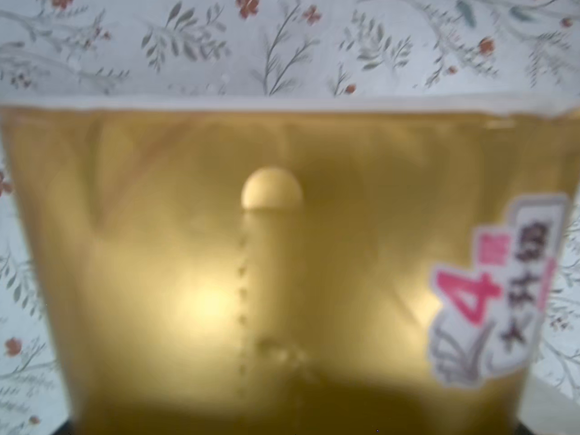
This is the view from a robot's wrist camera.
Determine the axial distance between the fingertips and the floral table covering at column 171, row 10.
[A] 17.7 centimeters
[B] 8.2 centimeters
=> A
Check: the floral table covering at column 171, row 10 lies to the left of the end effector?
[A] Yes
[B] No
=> A
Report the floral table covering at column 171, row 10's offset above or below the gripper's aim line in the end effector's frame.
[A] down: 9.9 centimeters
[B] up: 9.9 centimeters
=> B
